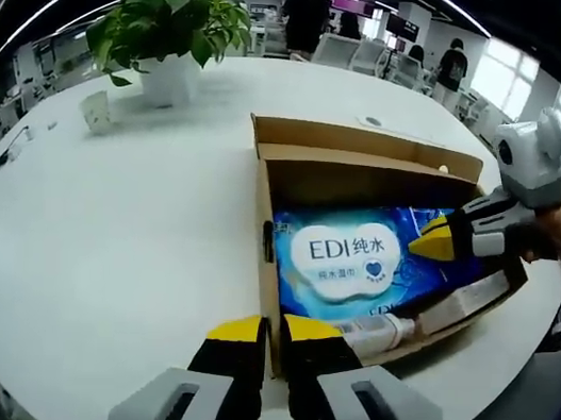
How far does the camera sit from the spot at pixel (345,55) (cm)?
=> 168.3 cm
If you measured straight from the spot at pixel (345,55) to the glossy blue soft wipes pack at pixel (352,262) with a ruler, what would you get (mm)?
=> 2177 mm
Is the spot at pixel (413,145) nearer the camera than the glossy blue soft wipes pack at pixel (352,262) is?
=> No
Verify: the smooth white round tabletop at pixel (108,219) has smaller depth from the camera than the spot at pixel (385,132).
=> Yes
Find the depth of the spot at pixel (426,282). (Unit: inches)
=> 7.0 in
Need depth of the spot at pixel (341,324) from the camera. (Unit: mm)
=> 145 mm
